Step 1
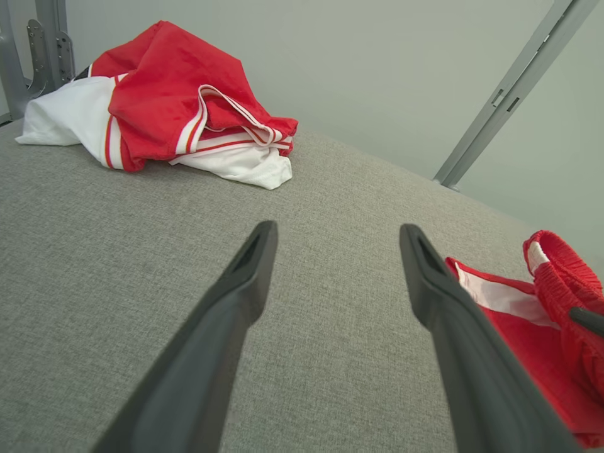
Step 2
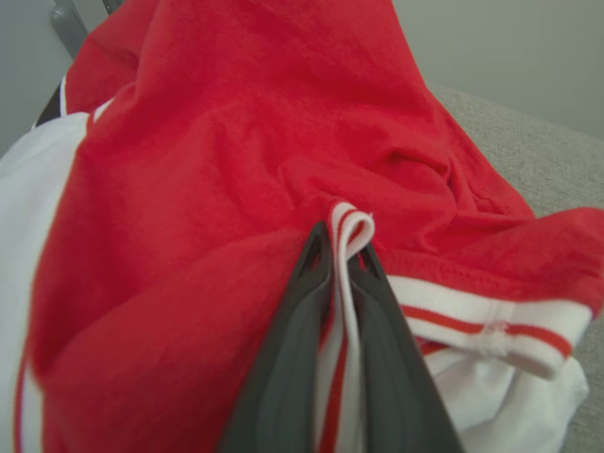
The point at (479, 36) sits 12.8 inches from the camera.
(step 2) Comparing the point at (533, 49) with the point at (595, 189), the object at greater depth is the point at (533, 49).
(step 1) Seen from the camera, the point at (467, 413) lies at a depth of 2.3 inches.
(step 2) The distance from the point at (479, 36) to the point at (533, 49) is 2.5 inches.
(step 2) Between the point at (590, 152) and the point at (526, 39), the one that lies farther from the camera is the point at (526, 39).
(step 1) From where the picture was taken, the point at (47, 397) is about 6.1 inches away.
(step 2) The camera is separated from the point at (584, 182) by 5.5 inches.
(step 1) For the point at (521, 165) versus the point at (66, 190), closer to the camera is the point at (66, 190).
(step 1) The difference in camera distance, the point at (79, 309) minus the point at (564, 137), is -17.6 inches.
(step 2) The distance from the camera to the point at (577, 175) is 5.6 inches.
